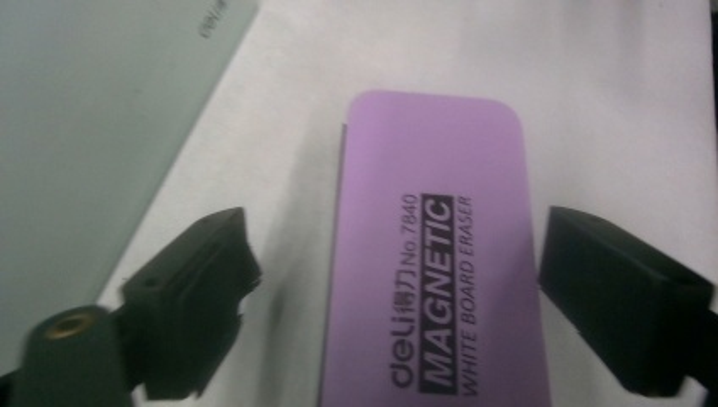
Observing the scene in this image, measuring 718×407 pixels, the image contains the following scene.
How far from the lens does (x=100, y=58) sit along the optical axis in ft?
0.33

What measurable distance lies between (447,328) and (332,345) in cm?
2.7

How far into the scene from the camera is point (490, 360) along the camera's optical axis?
83 millimetres

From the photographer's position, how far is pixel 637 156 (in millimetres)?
136

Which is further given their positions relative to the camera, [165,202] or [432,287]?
[165,202]

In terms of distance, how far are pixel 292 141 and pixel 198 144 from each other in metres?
0.03

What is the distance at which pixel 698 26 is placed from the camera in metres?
0.16

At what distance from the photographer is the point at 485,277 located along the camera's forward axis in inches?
3.52

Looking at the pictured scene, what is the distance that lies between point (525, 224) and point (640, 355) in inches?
1.50

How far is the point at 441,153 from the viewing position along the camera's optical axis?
0.10 m

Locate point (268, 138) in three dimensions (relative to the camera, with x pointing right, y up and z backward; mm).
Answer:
(-32, 23, -131)

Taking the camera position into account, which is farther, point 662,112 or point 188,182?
point 662,112

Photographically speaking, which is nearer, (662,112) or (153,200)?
(153,200)

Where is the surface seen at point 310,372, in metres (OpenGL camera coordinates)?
(-0.014, -0.048, -0.105)

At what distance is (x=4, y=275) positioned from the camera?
88 mm

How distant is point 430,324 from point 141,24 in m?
0.12

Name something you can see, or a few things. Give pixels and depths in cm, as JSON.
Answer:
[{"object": "eraser", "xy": [436, 280], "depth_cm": 8.8}]

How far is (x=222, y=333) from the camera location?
74mm
